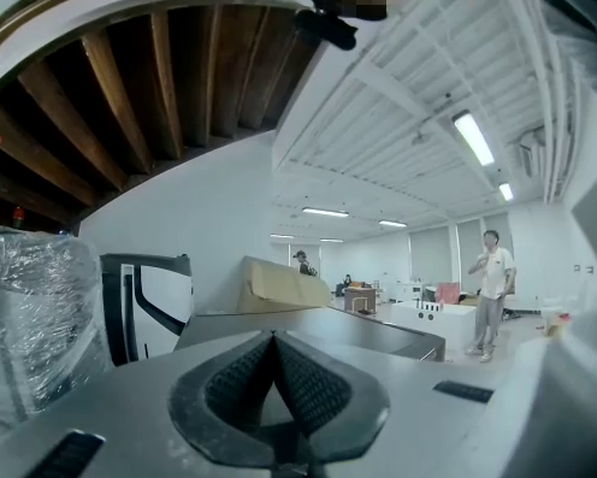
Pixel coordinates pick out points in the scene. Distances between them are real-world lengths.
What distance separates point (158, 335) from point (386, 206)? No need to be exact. 4.7 metres.
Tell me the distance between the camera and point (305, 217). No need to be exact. 4.4 metres.
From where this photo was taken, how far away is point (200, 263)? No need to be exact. 1.3 metres.
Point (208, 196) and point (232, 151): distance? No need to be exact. 0.5 metres.
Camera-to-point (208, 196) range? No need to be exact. 1.4 metres.
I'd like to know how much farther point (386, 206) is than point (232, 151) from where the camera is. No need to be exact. 2.7 metres.
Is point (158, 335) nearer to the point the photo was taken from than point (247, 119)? Yes.
